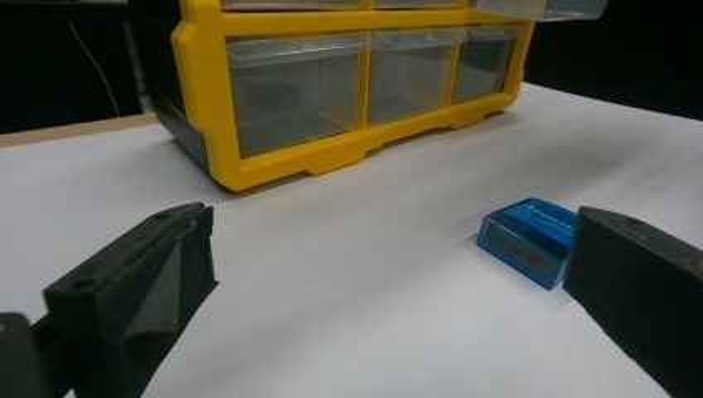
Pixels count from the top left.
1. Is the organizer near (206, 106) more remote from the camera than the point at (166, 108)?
No
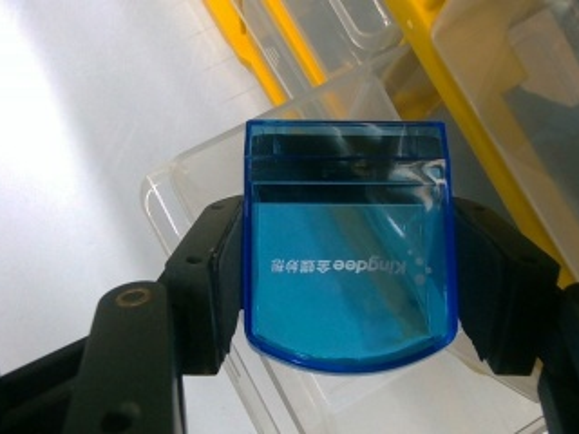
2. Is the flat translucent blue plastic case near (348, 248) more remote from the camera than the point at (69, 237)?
No
